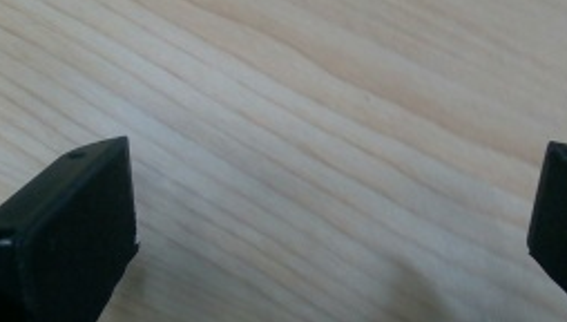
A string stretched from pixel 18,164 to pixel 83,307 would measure 2.1 in.
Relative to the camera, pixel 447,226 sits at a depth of 4.9 in.
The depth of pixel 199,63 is 5.3 in.
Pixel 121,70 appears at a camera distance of 5.1 in.
